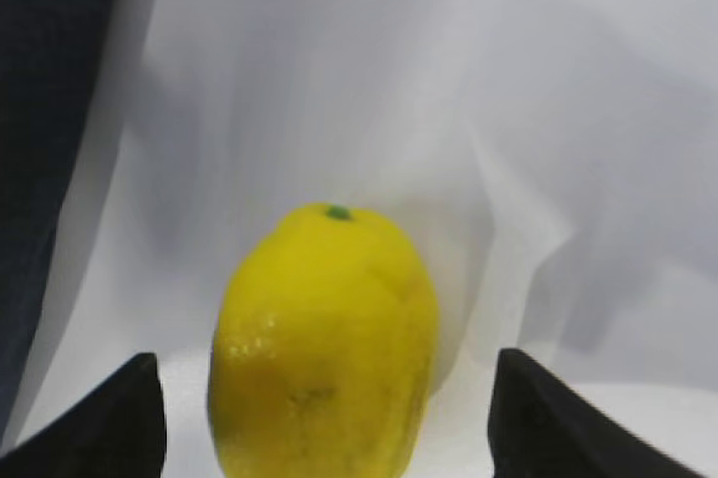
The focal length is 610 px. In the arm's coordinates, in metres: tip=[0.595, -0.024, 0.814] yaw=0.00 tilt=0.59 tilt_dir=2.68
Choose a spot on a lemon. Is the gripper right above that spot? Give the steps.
Lemon: at (325, 361)
Spot straight below the gripper: (323, 393)
Offset right in the image ~ 0.006 m
Offset up in the image ~ 0.011 m
Image right, in the arm's axes = (cos(yaw), sin(yaw)) = (cos(0.00), sin(0.00)) = (1.000, 0.000)
Image up, in the arm's axes = (-sin(yaw), cos(yaw)) = (0.000, 1.000)
Move = offset right * image right + offset up * image up = 0.006 * (1.000, 0.000) + 0.011 * (0.000, 1.000) = (0.006, 0.011) m
Goal = tip + move = (0.595, -0.024) + (0.006, 0.011) = (0.601, -0.013) m
Distance to move = sqrt(0.006**2 + 0.011**2) = 0.013 m
Lined up (within 0.02 m)? 0.013 < 0.02, so yes
